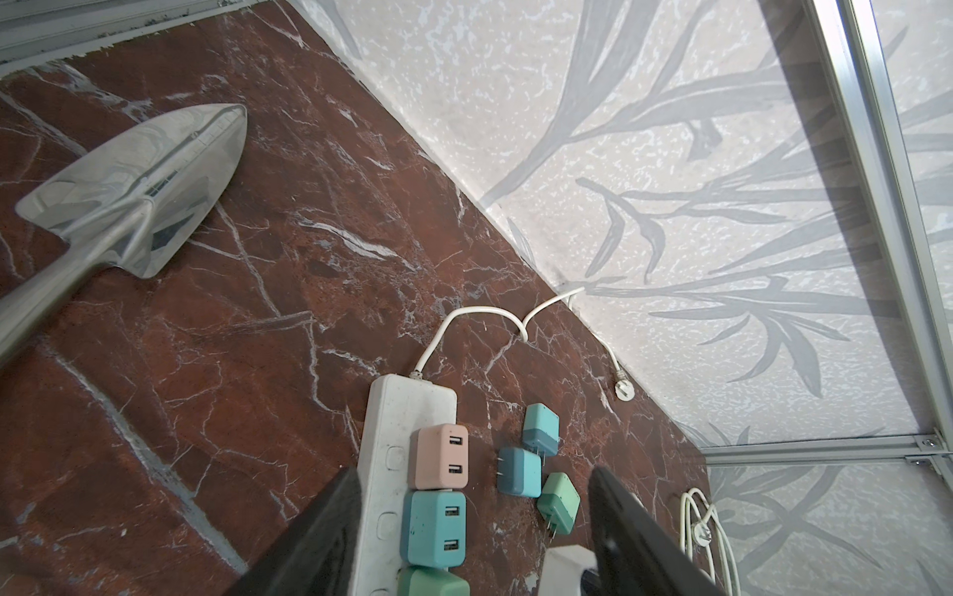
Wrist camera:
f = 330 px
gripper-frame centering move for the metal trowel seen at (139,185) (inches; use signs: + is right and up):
-9, 2
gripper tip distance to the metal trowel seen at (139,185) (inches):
11
